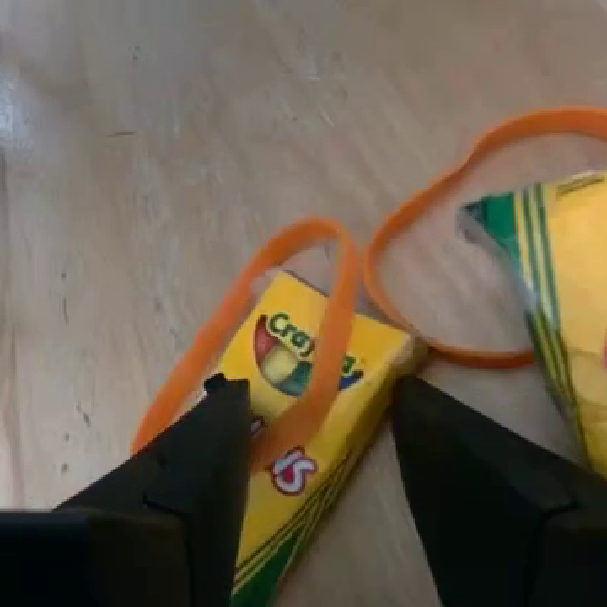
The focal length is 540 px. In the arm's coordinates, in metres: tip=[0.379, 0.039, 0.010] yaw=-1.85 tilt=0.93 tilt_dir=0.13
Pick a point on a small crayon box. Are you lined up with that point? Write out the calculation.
Small crayon box: pixel (300, 378)
Going straight down, the gripper lands at: (320, 398)
Gap right in the picture ≈ -0.004 m
Gap up in the picture ≈ 0.005 m
Picture right, in the arm's axes = (cos(yaw), sin(yaw)) = (cos(-1.85), sin(-1.85)) = (-0.276, -0.961)
Picture up, in the arm's axes = (-sin(yaw), cos(yaw)) = (0.961, -0.276)
Move = gap right * picture right + gap up * picture up = -0.004 * (-0.276, -0.961) + 0.005 * (0.961, -0.276) = (0.006, 0.002) m
Target = tip + move = (0.379, 0.039) + (0.006, 0.002) = (0.385, 0.041) m
Length of the move = sqrt(0.006^2 + 0.002^2) = 0.006 m
Lined up (within 0.02 m)? 0.006 < 0.02, so yes
